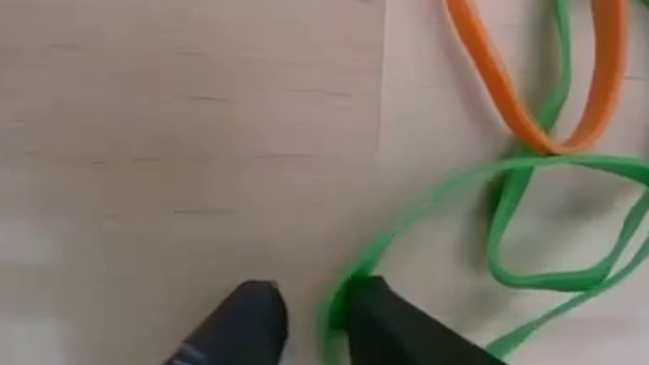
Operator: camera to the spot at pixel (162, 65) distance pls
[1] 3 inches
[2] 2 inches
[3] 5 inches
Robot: 1
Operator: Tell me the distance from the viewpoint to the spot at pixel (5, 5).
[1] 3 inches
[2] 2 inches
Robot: 1
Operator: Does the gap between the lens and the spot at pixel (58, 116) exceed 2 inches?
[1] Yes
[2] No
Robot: 1
